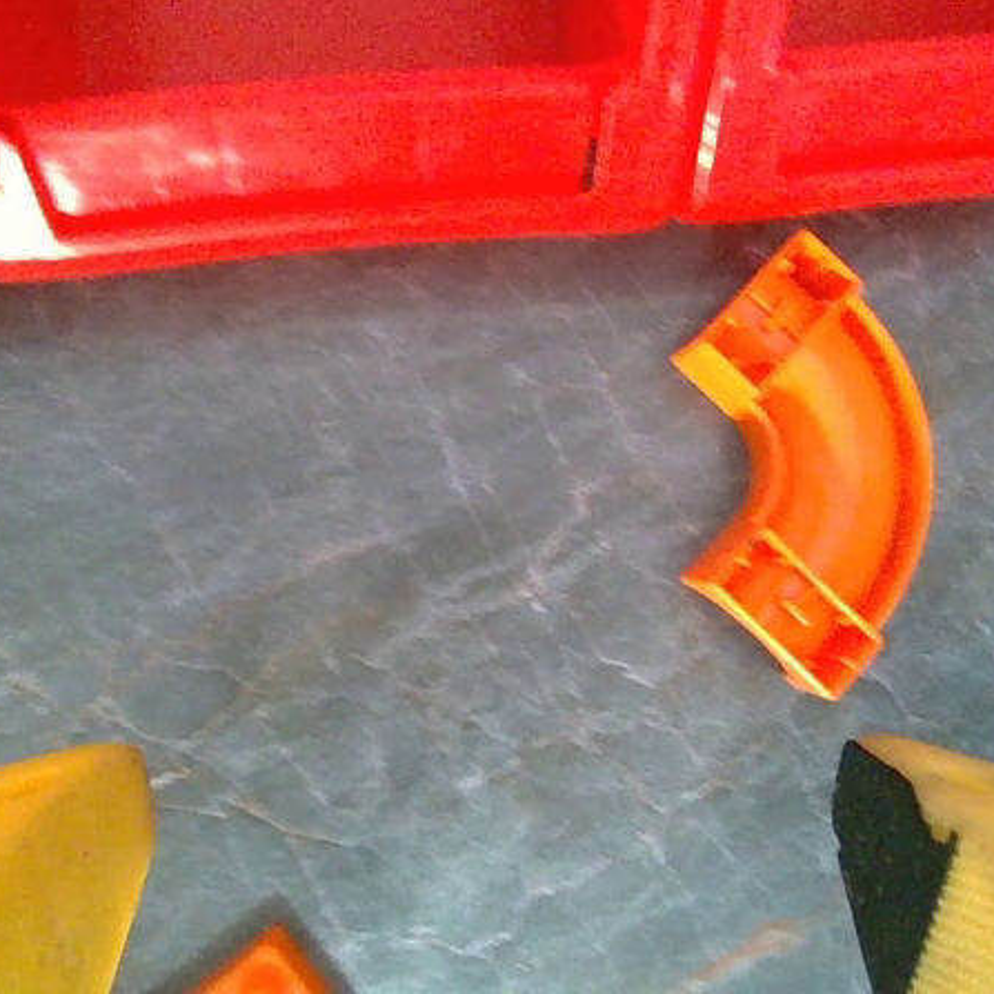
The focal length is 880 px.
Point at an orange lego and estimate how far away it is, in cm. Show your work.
Location: (799, 361)
Edge pixels: (796, 234), (815, 692)
Apparent span = sqrt((815 - 796)^2 + (692 - 234)^2) = 458 px
Real span ≈ 8.8 cm
Distance from the camera = focal length * real span / apparent span = 880 * 8.8 / 458 = 16.9 cm
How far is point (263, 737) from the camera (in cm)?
17.1
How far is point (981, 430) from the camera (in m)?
0.187
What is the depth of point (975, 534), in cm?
18.5
